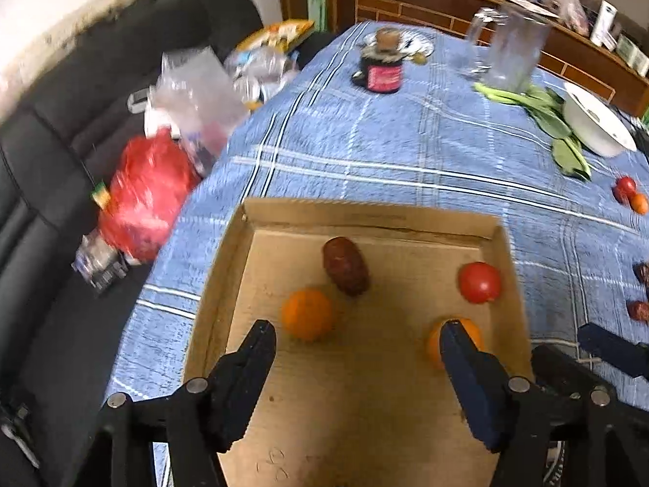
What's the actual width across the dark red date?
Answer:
2.9 cm, roughly.
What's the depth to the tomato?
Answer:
The tomato sits about 20.0 cm away.
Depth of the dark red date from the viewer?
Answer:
Close to 20.3 cm.
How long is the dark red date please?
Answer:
4.5 cm, roughly.
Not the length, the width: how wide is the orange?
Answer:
Somewhere near 3.6 cm.
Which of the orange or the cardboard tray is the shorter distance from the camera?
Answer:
The orange is the nearer one.
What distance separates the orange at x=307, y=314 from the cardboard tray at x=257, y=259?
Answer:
The distance is about 7.5 cm.
